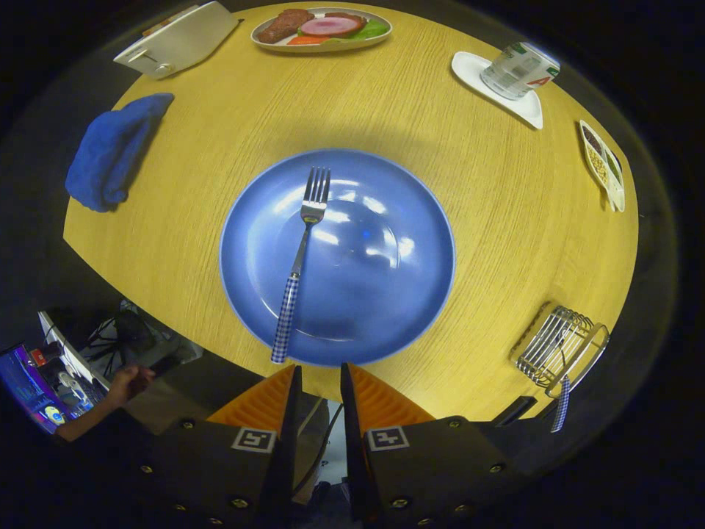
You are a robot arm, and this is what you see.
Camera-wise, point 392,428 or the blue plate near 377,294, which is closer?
point 392,428
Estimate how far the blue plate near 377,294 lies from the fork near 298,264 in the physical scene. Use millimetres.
76 mm
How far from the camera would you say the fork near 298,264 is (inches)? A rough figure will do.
8 in
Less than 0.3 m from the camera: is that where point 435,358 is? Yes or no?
yes
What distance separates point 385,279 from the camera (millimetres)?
209 mm
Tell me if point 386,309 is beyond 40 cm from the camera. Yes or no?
no
